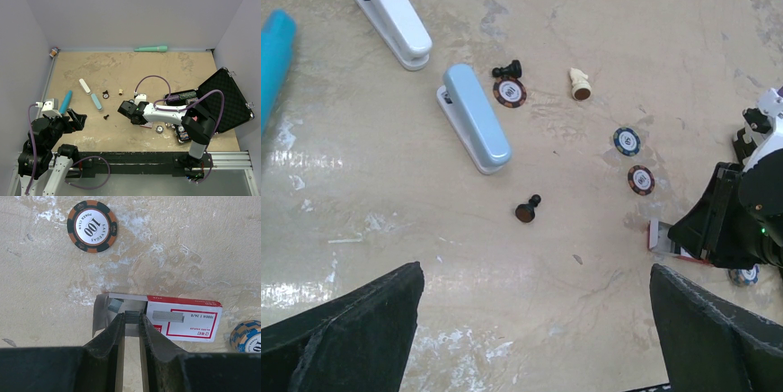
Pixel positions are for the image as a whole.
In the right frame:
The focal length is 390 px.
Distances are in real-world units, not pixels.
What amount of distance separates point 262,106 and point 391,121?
0.103m

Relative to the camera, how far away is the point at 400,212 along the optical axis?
1.218ft

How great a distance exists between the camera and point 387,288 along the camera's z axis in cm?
11.8

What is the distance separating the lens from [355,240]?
0.351m

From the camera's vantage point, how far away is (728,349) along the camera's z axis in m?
0.078

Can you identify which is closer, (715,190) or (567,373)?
(715,190)

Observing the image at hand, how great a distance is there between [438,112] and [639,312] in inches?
12.25

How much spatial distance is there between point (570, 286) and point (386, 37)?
319 mm

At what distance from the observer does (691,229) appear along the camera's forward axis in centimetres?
37.4

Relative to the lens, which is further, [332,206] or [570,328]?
[570,328]

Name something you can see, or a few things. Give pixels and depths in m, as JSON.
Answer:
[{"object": "blue stapler", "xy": [473, 130], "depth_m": 0.379}]

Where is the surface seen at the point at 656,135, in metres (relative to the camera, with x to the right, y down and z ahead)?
(0.184, -0.083, 0.515)

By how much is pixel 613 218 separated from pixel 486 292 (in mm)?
175

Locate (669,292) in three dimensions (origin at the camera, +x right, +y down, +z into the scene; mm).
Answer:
(47, 31, 119)

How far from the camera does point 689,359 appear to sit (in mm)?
101

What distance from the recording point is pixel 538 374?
0.367m

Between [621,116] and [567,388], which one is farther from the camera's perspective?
[621,116]

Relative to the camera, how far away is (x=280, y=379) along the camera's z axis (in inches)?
2.88
